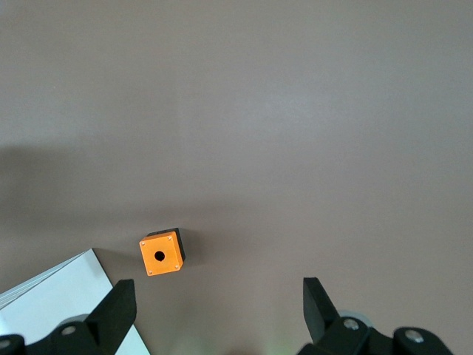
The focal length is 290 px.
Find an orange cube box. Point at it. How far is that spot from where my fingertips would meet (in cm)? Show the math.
Where the fingertips would meet: pixel (219, 282), depth ≈ 16.4 cm
Orange cube box: pixel (163, 254), depth ≈ 60.5 cm
Ahead = object depth − fingertip depth = 60.5 − 16.4 = 44.1 cm
Right of the fingertips ≈ -14.7 cm
Down from the fingertips ≈ 10.2 cm
Total distance = √(ahead² + right² + down²) = √(44.1² + (-14.7)² + 10.2²) = 47.6 cm
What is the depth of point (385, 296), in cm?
66.0
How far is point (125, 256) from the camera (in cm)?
66.3
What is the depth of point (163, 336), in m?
0.684
